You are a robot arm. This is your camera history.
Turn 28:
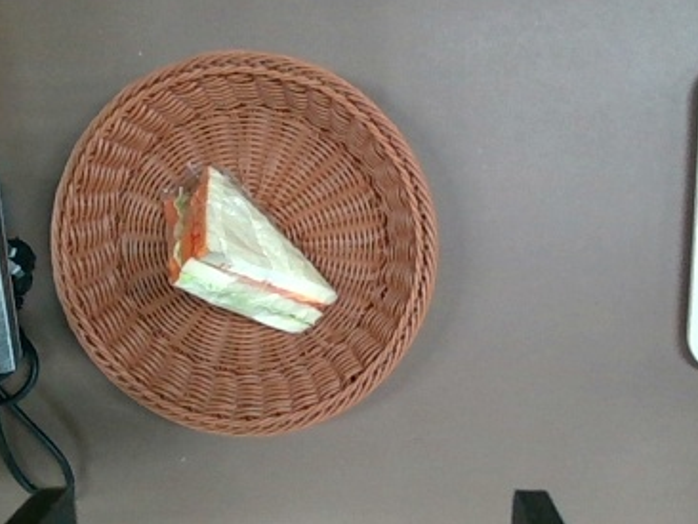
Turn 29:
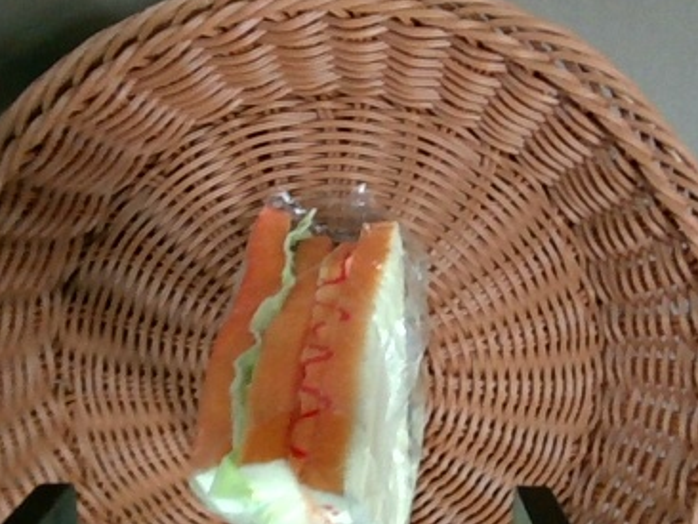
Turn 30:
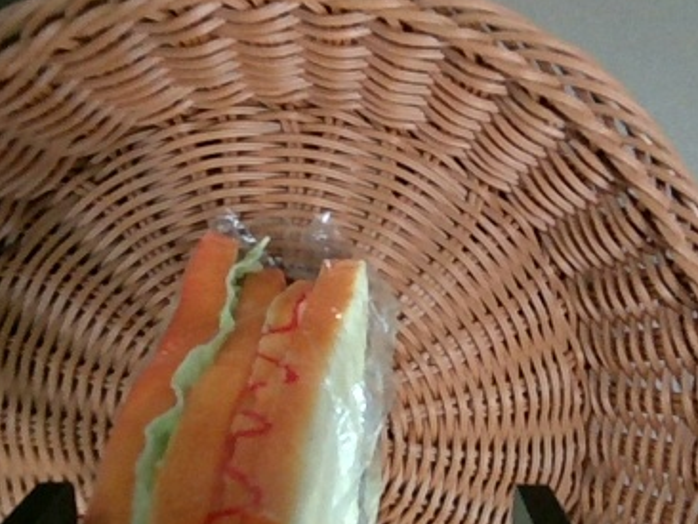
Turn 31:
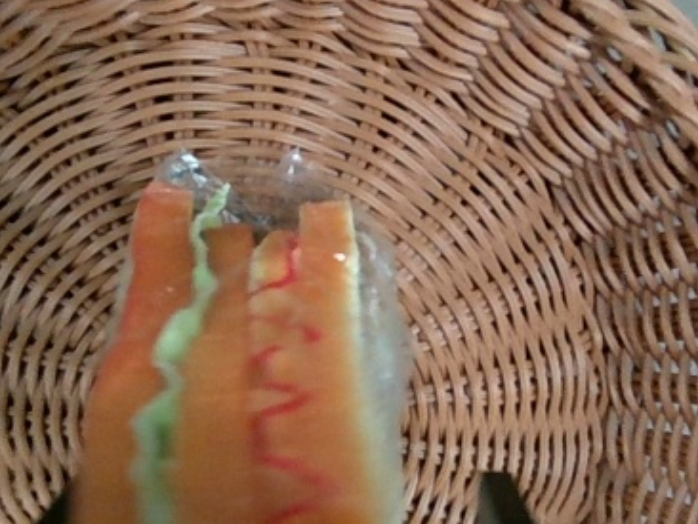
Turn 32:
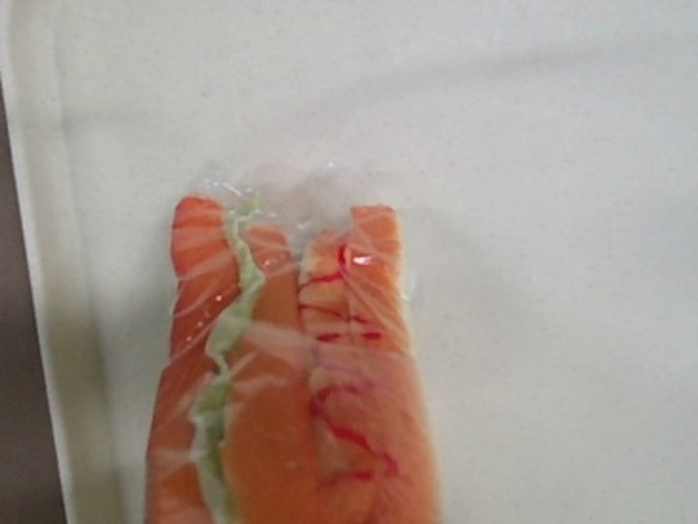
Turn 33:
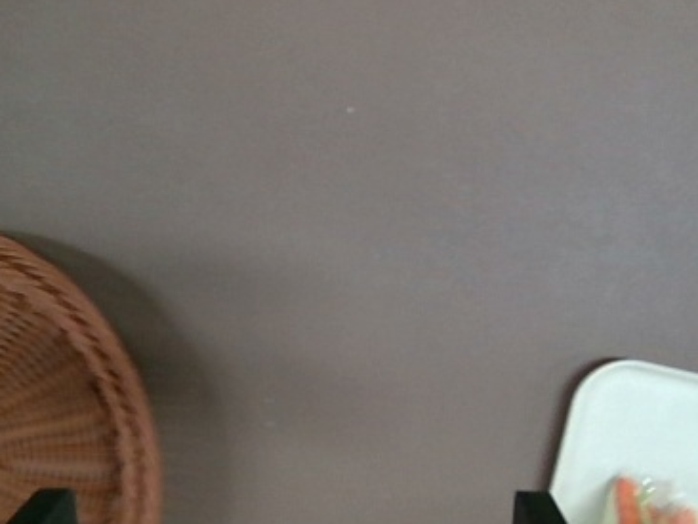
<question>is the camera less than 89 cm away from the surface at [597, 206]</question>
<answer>yes</answer>
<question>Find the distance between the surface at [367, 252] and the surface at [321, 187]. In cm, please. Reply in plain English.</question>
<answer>roughly 4.8 cm</answer>
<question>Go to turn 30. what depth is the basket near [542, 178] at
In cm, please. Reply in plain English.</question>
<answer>22.6 cm or so.</answer>
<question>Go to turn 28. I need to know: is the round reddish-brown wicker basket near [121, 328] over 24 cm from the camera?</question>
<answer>yes</answer>
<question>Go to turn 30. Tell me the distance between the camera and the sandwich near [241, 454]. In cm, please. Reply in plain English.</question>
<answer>The camera is 15.2 cm from the sandwich near [241, 454].</answer>
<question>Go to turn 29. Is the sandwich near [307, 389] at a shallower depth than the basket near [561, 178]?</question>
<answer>yes</answer>
